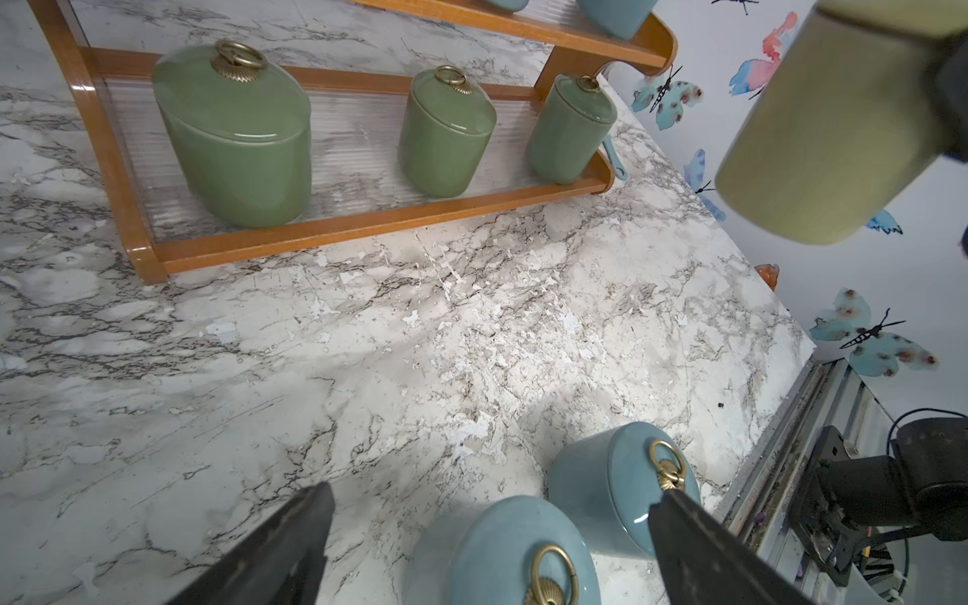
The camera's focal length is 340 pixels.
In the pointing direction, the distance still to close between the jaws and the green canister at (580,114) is 34 cm.
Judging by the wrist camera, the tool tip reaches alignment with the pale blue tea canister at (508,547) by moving down.
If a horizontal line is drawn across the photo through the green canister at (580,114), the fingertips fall below it.
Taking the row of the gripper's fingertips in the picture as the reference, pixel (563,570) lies below it.
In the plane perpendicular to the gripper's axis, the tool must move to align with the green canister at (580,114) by 10 cm right and 10 cm up.
